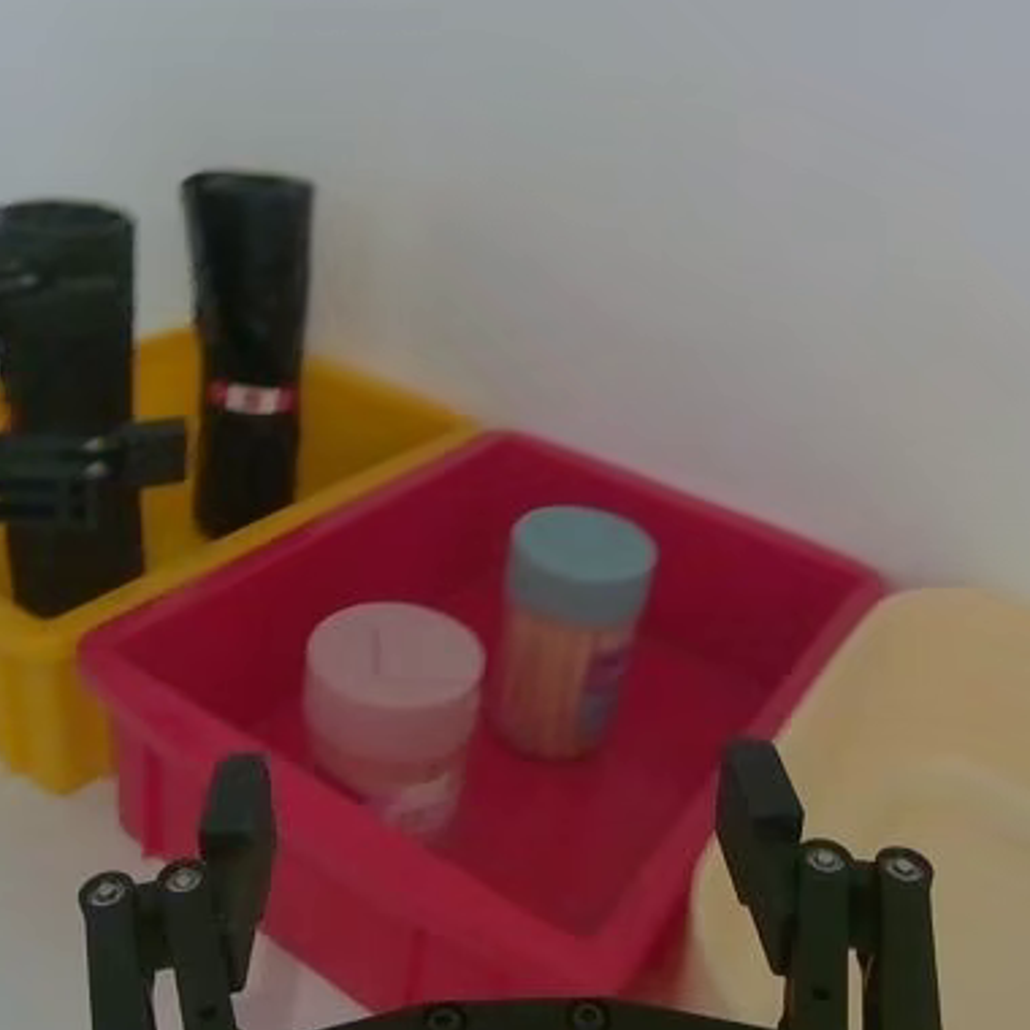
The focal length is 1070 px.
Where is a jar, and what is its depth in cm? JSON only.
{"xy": [581, 565], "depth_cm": 35.5}
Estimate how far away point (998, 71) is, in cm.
33.7
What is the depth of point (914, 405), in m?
0.386
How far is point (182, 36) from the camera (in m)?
0.525
